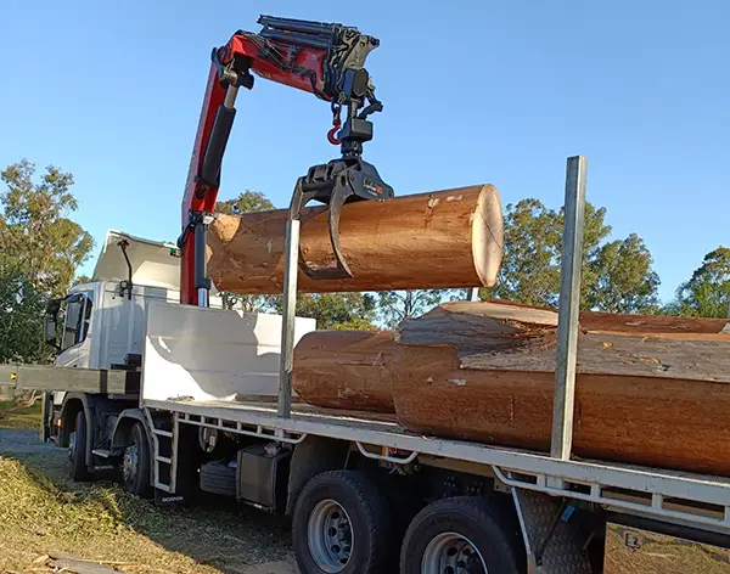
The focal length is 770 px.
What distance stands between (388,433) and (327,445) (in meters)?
1.00

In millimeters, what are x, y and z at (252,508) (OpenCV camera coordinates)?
(-1179, 2326, 8062)

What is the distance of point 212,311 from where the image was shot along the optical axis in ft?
27.3

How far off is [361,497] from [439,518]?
2.68 feet

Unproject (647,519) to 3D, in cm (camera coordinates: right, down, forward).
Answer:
(132, 109, 359)

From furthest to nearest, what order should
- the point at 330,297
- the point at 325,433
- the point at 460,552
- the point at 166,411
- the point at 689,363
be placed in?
the point at 330,297
the point at 166,411
the point at 325,433
the point at 460,552
the point at 689,363

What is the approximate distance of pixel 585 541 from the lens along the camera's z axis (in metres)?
4.19

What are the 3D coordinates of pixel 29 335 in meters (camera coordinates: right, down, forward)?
(-8.90, 1.28, 20.44)

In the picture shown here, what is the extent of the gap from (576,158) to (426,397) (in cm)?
169

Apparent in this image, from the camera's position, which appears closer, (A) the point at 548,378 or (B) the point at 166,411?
(A) the point at 548,378

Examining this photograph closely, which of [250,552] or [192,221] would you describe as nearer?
[250,552]

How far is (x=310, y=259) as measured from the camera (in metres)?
6.10

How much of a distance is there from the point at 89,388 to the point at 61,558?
291cm

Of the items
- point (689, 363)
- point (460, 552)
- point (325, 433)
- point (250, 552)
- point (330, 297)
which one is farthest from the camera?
point (330, 297)

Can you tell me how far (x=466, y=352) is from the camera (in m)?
4.43

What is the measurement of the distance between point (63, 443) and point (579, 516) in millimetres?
7463

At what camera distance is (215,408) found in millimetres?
6895

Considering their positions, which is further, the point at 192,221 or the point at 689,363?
the point at 192,221

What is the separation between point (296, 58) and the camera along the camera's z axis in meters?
7.55

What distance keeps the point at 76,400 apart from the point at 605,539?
742 cm

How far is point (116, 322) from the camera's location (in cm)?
950

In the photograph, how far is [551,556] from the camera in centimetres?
407

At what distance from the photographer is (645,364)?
3.73 m
